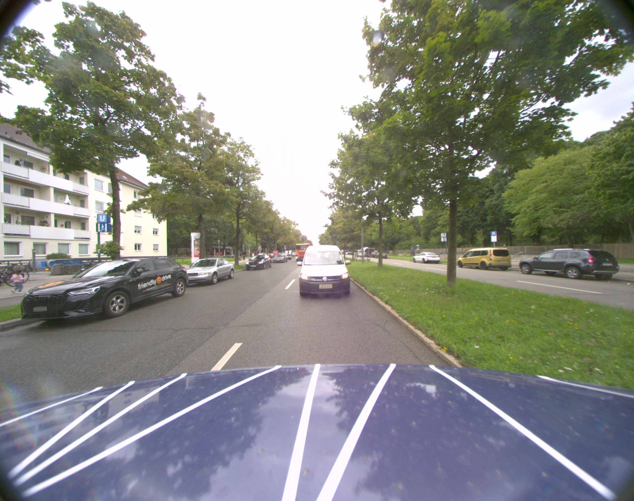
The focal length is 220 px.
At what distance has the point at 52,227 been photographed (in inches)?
976

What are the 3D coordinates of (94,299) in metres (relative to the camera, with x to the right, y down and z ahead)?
(-5.43, 1.13, 5.39)

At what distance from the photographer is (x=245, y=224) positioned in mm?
28804

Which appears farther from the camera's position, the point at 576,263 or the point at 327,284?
the point at 576,263

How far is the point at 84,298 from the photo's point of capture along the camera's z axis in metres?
5.27

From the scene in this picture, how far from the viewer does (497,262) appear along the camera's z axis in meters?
17.4

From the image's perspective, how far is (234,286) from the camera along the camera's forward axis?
11765 millimetres

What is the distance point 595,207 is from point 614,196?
11399mm

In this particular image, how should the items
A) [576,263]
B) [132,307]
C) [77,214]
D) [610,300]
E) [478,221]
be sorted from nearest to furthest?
[132,307] < [610,300] < [576,263] < [77,214] < [478,221]

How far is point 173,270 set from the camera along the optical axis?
335 inches

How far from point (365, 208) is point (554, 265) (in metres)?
11.4

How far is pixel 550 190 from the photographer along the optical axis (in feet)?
83.8

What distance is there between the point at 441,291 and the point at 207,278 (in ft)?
33.7

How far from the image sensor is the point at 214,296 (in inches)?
355

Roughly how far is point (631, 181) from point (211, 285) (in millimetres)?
23463

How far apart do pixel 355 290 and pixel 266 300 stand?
369 cm

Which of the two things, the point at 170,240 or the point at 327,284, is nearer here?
the point at 327,284

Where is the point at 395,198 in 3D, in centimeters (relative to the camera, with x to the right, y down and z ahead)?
(341, -240, 984)

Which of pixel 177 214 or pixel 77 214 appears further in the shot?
pixel 77 214

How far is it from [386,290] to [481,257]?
15.6 m

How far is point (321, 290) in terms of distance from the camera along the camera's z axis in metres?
6.97

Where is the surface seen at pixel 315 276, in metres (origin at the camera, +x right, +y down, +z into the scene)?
(-0.08, 0.75, 7.31)

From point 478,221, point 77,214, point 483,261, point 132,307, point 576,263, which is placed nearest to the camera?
point 132,307
